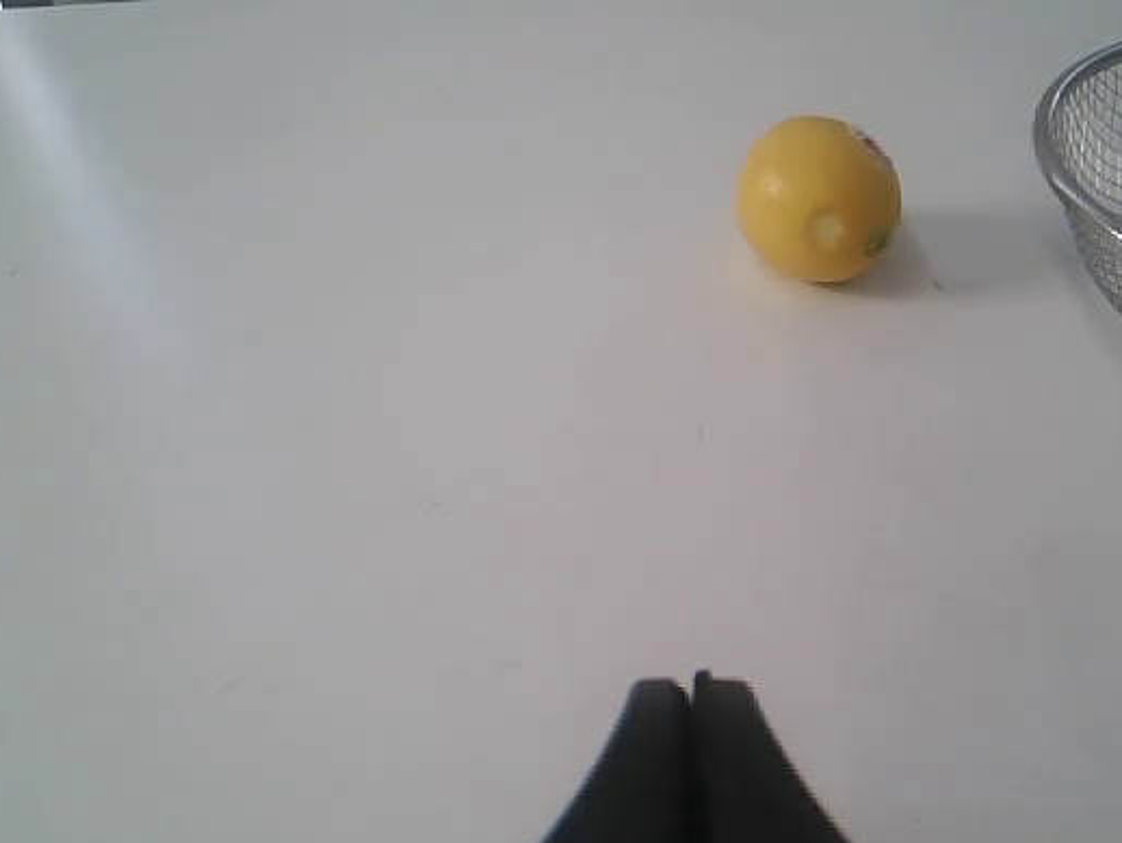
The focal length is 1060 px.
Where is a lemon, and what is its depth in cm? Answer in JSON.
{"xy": [819, 196], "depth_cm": 36.2}
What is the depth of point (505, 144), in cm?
49.9
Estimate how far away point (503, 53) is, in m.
0.572
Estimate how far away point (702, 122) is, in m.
0.509
